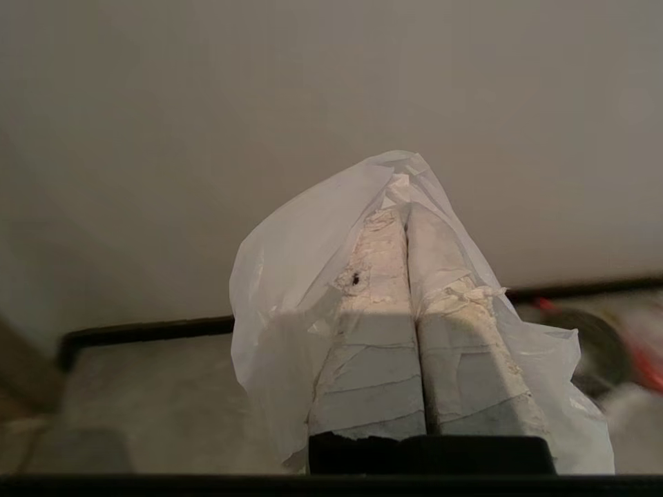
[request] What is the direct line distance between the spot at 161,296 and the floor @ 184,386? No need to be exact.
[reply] 177 millimeters
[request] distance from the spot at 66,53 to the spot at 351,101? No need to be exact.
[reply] 337 millimeters
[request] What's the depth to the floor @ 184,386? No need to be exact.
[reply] 871 millimeters
